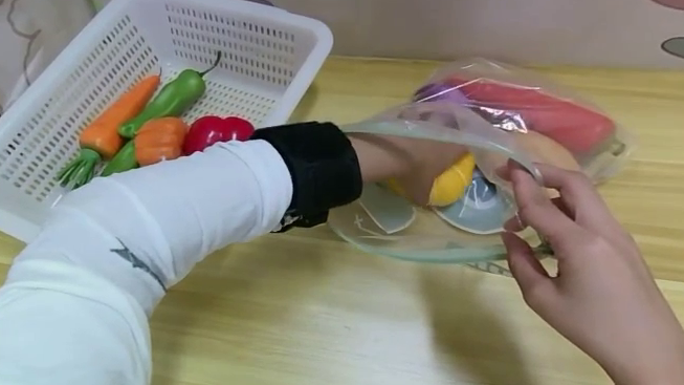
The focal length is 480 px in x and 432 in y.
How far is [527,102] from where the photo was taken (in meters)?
0.495

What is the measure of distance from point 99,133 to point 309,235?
0.883 feet

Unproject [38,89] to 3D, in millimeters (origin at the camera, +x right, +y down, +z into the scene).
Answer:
(-312, -119, 455)

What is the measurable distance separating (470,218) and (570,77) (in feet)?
0.784

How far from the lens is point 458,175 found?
0.478 meters

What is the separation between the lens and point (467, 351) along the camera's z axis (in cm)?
44.5

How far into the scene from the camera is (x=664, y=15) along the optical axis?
20.42 inches

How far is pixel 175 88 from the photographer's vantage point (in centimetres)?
53.9

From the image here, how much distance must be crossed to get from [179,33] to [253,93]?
0.124 m

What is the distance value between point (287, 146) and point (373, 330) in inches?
9.59

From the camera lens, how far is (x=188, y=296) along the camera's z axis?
457 mm

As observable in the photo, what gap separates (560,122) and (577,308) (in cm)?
26.4

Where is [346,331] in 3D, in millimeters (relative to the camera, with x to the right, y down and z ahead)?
(3, 144, 452)

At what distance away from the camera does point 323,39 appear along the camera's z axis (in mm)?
488

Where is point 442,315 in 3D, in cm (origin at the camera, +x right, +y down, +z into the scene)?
(9.0, 12.6, 46.0)

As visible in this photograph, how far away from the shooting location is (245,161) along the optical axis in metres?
0.270

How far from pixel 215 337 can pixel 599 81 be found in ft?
1.744

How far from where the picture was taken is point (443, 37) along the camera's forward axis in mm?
551
